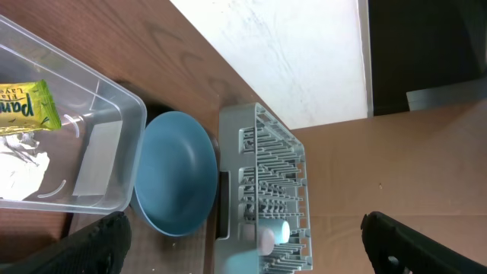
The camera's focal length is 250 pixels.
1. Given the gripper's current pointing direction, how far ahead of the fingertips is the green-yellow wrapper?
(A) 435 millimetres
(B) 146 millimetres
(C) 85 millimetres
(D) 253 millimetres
B
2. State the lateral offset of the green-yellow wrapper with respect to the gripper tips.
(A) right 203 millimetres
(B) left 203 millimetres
B
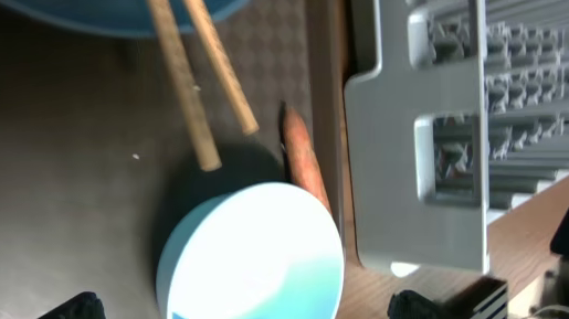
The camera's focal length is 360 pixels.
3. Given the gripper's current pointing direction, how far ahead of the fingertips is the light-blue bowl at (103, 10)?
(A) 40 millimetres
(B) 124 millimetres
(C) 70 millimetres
B
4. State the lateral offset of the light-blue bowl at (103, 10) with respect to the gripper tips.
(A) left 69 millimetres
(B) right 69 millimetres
A
